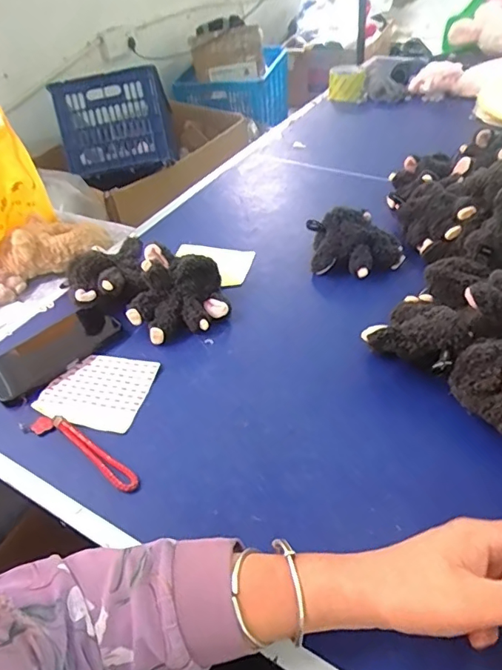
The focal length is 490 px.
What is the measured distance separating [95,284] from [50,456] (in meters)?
0.23

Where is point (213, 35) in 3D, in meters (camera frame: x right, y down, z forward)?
(-0.158, -1.260, 2.065)

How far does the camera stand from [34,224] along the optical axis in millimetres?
742

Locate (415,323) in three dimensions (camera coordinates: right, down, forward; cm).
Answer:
(17.5, -1.2, 52.1)

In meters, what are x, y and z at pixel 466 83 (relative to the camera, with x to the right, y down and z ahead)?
(0.496, -0.577, 1.125)

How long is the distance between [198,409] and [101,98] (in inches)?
49.39

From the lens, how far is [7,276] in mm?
732

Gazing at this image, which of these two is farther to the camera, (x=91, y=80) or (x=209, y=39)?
(x=209, y=39)

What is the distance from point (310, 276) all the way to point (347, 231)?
0.08m

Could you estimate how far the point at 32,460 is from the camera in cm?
49.9

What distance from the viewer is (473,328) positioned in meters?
0.51

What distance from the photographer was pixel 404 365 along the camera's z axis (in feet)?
1.82

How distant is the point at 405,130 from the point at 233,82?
120.0 centimetres

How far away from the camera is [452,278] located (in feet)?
1.90

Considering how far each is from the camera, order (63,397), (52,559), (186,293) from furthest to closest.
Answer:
(186,293) > (63,397) > (52,559)

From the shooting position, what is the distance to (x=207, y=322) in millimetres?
617

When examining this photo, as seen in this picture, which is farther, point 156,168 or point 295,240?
point 156,168

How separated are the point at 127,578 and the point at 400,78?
1.24 meters

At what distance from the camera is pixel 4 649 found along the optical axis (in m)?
0.29

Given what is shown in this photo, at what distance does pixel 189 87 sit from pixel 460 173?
155.5 centimetres

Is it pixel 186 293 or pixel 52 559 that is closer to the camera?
pixel 52 559

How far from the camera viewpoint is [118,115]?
4.887ft

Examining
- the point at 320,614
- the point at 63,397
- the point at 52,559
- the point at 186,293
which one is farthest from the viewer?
the point at 186,293
